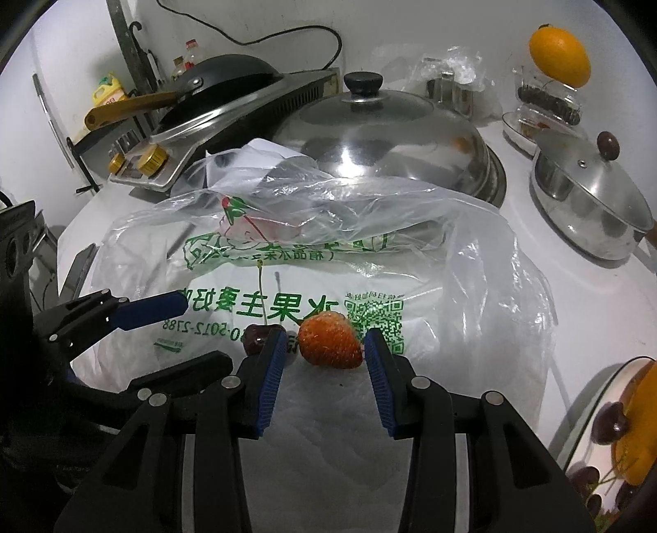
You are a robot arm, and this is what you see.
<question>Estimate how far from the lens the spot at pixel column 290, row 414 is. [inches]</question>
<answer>The depth is 5.1 in.</answer>
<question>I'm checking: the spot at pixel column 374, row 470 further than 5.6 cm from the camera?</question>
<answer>yes</answer>
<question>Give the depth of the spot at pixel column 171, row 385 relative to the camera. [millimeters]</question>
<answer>Close to 89 mm.</answer>
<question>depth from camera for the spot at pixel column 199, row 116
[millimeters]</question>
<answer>Looks like 273 mm.</answer>
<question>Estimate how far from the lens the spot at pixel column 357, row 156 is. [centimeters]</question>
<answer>20.5 cm from the camera.</answer>
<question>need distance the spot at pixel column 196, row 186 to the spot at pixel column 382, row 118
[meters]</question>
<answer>It's about 0.180 m.</answer>
